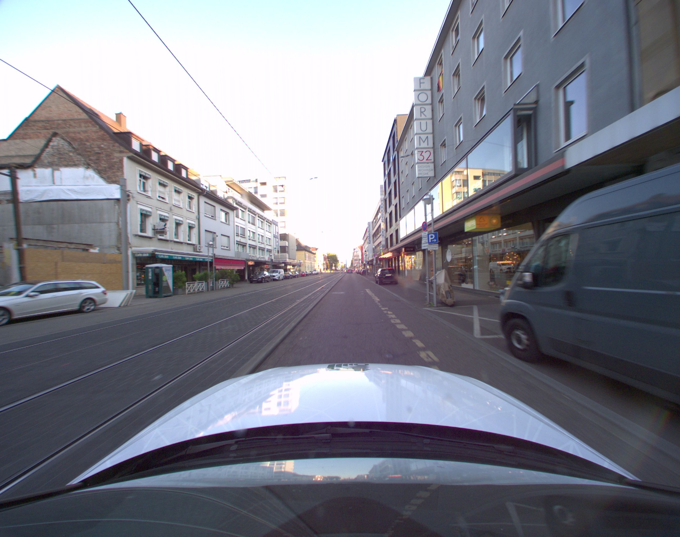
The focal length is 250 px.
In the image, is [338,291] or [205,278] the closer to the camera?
[338,291]

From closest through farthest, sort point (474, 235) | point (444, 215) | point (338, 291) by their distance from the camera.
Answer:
point (474, 235) → point (444, 215) → point (338, 291)

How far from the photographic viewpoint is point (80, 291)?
11280 millimetres

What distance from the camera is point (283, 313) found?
8.51 metres

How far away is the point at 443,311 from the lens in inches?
342

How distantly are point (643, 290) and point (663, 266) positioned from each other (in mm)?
279

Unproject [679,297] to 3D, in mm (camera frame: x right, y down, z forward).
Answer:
(2764, 253, 2103)

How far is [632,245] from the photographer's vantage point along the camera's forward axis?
2.44 metres

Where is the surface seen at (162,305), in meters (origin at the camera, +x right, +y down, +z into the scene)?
(-9.59, 1.98, 13.39)

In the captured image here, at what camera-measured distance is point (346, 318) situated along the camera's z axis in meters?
7.76

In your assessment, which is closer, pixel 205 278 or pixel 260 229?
pixel 205 278

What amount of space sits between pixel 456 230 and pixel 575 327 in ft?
42.8

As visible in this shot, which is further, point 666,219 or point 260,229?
point 260,229

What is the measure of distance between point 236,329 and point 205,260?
22594 mm

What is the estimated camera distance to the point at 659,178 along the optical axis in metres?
2.29

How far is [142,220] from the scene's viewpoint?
68.6ft

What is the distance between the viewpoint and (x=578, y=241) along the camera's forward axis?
3028 millimetres

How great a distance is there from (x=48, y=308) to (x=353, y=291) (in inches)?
555

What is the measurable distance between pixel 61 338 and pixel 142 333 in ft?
6.03

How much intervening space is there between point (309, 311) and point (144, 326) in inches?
189

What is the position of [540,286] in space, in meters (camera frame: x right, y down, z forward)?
(2.78, 0.27, 3.61)

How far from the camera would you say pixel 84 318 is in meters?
9.86

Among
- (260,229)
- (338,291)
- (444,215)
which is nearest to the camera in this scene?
(444,215)
